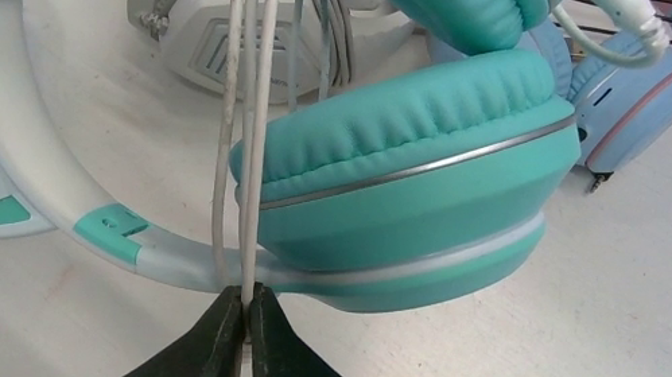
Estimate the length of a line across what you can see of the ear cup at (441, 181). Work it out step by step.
Real span ≈ 7.0 cm
Edge pixels: (260, 237), (577, 140)
Apparent span = √((577 − 260)² + (237 − 140)²) = 332 px
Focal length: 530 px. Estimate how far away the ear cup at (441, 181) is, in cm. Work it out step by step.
Distance = focal length × real span / apparent span = 530 × 7.0 / 332 = 11.2 cm
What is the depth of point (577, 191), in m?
0.338
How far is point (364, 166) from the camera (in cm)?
10.2
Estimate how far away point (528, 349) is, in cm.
30.8
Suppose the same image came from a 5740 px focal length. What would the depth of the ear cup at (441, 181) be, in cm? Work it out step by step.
Distance = focal length × real span / apparent span = 5740 × 7.0 / 332 = 121.0 cm
